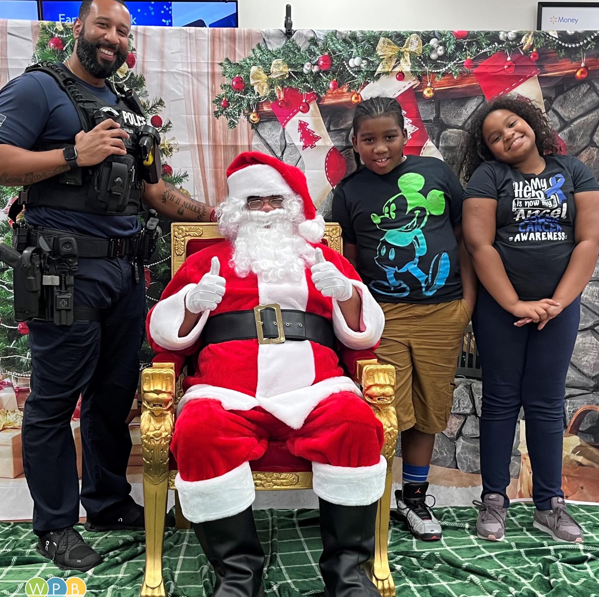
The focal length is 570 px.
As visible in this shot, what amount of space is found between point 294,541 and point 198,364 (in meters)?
0.92

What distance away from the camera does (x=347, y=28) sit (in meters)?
4.36

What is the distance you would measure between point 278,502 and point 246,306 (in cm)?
121

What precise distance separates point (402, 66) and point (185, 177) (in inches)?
46.5

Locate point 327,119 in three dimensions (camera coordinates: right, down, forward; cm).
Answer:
(14, -87, 281)

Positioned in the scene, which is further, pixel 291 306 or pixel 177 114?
pixel 177 114

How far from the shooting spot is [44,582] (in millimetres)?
2088

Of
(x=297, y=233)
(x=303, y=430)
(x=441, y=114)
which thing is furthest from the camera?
(x=441, y=114)

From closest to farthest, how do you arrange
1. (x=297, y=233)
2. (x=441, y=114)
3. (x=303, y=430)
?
(x=303, y=430) < (x=297, y=233) < (x=441, y=114)

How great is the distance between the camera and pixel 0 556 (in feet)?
7.49

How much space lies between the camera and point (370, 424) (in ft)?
6.29

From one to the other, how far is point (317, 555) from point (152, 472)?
0.83 meters

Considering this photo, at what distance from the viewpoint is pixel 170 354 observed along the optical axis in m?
2.29

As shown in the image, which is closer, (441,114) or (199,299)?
(199,299)

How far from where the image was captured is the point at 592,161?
286 centimetres

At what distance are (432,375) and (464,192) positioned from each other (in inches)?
33.3

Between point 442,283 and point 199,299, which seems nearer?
point 199,299

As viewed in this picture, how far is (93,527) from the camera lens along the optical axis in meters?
2.55

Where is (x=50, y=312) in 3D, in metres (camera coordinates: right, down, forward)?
(-0.93, 0.05, 2.14)

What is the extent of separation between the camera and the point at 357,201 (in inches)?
105

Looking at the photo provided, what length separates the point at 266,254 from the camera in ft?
7.33

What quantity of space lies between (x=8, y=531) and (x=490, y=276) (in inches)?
96.1

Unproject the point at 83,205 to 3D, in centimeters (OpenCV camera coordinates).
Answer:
(-84, -36, 222)
